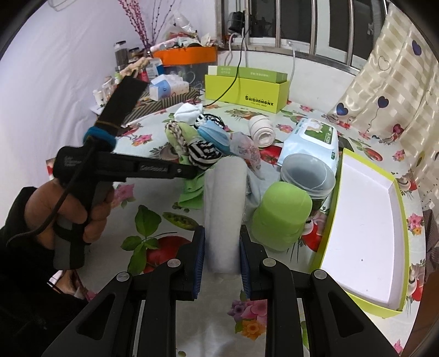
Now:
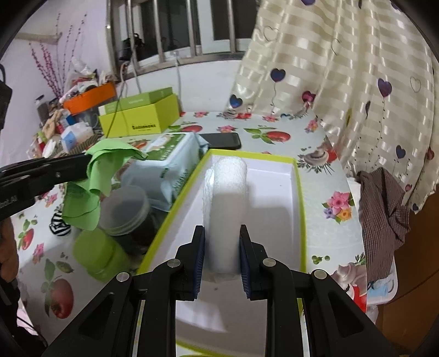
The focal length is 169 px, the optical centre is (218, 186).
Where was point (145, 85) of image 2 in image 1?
[254, 62]
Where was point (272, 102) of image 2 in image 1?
[370, 123]
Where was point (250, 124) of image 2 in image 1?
[352, 135]
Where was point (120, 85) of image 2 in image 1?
[225, 53]
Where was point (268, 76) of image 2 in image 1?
[376, 100]
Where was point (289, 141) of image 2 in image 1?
[381, 161]
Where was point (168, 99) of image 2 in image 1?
[286, 84]
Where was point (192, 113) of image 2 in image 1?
[298, 104]
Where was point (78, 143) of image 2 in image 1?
[174, 93]
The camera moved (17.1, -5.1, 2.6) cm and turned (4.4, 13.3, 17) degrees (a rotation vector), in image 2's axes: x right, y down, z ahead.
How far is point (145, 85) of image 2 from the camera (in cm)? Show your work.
In image 1: (254, 62)
Lens distortion: too large to triangulate
Depth by eye ≈ 56.1 cm
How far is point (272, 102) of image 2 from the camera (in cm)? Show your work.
In image 1: (370, 123)
Lens distortion: too large to triangulate
Depth by eye ≈ 46.4 cm
